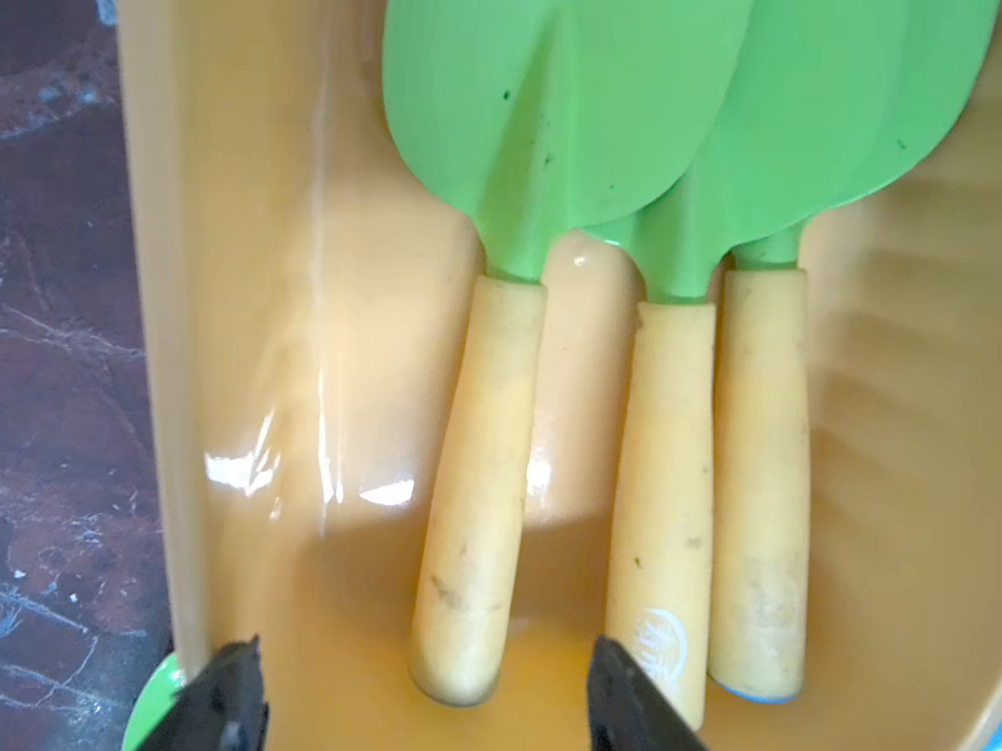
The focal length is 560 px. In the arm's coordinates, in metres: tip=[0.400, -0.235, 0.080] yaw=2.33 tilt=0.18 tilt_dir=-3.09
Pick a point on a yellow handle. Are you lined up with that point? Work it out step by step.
Yellow handle: pixel (482, 479)
Spot straight below the gripper: (394, 468)
Error right in the image ≈ 0.020 m
Error up in the image ≈ 0.008 m
Image right, in the arm's axes = (cos(yaw), sin(yaw)) = (cos(2.33), sin(2.33)) = (-0.688, 0.725)
Image up, in the arm's axes = (-sin(yaw), cos(yaw)) = (-0.725, -0.688)
Move = error right × image right + error up × image up = 0.020 × (-0.688, 0.725) + 0.008 × (-0.725, -0.688) = (-0.020, 0.009) m
New position = tip + move = (0.400, -0.235) + (-0.020, 0.009) = (0.380, -0.226) m
Length of the move = √((-0.020)² + 0.009²) = 0.022 m
Lined up (within 0.02 m)? 0.022 ≥ 0.02, so no
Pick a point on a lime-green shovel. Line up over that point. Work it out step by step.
Lime-green shovel: pixel (565, 22)
Spot straight below the gripper: (394, 468)
Error right in the image ≈ 0.033 m
Error up in the image ≈ 0.100 m
Image right, in the arm's axes = (cos(yaw), sin(yaw)) = (cos(2.33), sin(2.33)) = (-0.688, 0.725)
Image up, in the arm's axes = (-sin(yaw), cos(yaw)) = (-0.725, -0.688)
Move = error right × image right + error up × image up = 0.033 × (-0.688, 0.725) + 0.100 × (-0.725, -0.688) = (-0.095, -0.045) m
New position = tip + move = (0.400, -0.235) + (-0.095, -0.045) = (0.305, -0.280) m
Length of the move = √((-0.095)² + (-0.045)²) = 0.105 m
Already lined up (within 0.02 m)? 0.105 ≥ 0.02, so no
